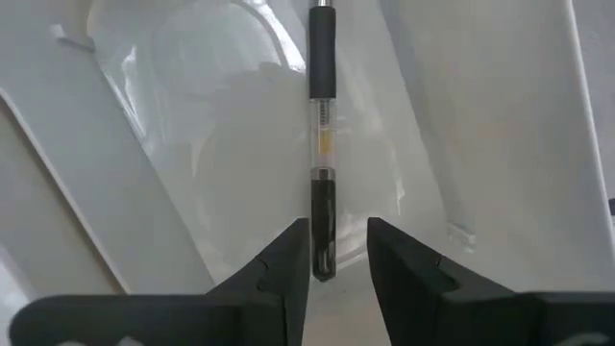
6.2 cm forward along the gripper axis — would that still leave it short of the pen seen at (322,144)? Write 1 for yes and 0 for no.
0
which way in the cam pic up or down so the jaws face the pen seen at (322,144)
up
